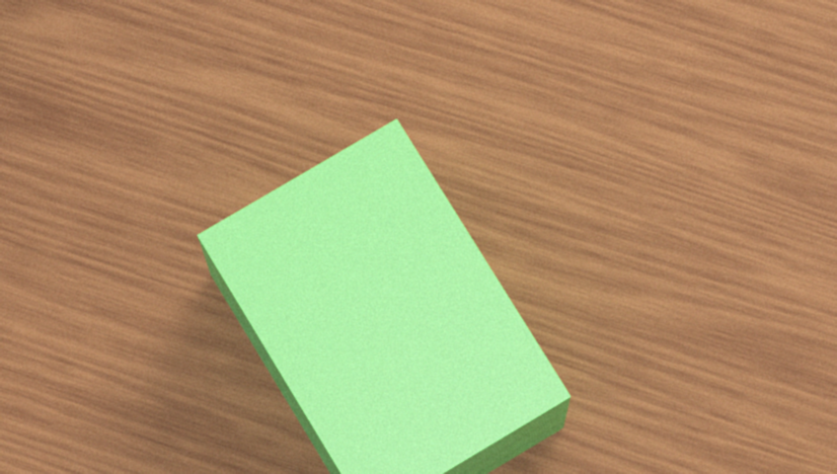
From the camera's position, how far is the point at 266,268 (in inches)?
25.56

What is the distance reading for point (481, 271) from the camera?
0.649m

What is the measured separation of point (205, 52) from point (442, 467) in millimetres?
126

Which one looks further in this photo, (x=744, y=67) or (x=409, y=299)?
(x=744, y=67)

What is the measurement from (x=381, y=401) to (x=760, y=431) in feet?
0.312

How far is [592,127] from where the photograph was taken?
0.697 m

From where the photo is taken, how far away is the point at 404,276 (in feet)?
2.128

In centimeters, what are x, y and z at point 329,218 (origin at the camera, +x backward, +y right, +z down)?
(-65.2, -2.0, -0.4)

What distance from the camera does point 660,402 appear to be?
2.235 ft

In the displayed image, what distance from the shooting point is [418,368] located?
25.34 inches

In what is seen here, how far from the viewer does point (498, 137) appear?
27.42 inches

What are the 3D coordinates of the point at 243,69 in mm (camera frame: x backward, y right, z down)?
(-701, -42, -40)

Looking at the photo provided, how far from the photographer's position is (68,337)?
686 mm

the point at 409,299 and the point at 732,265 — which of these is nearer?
the point at 409,299

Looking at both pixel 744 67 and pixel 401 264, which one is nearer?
pixel 401 264

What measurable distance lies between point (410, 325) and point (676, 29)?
0.109 m

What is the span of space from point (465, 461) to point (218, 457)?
0.068 metres

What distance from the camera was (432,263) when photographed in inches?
25.56

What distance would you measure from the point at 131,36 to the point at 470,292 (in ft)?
0.375

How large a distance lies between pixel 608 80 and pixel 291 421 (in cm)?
11.1

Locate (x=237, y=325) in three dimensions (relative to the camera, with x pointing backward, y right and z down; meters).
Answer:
(-0.686, -0.042, 0.021)
